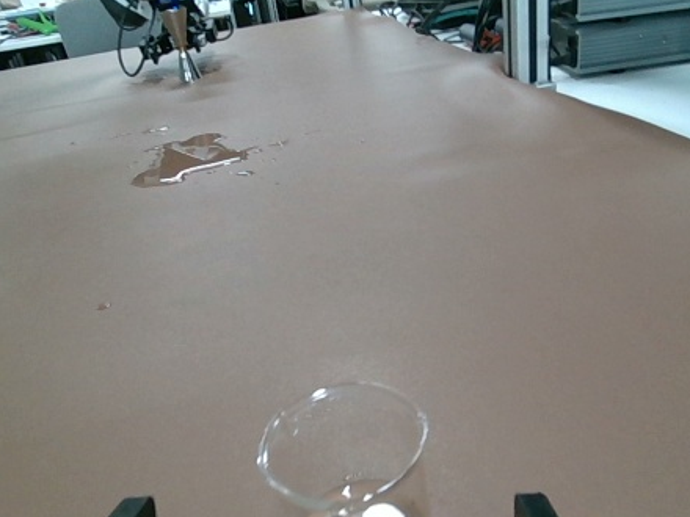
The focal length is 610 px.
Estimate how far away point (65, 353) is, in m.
0.35
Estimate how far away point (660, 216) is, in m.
0.40
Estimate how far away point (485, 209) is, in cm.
44.1
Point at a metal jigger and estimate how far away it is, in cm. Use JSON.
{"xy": [174, 19], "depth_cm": 101.7}
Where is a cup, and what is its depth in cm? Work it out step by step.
Pixel: (341, 451)
Opposite edges: (280, 509), (426, 500)
Size in pixels = sqrt((426 - 280)**2 + (509 - 500)**2) = 146 px
Physical size ~ 5.5 cm
Distance from the camera = focal length * physical size / size in pixels = 610 * 5.5 / 146 = 23.0 cm
